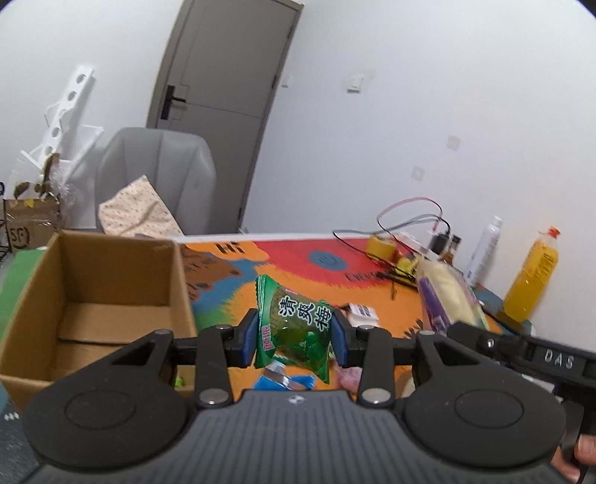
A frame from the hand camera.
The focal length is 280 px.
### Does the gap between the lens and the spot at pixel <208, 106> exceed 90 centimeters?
Yes

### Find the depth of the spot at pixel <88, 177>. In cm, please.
The depth is 142 centimeters.

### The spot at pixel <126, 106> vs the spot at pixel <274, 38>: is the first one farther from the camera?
No

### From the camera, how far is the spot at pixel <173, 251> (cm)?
Maybe 31 centimeters.

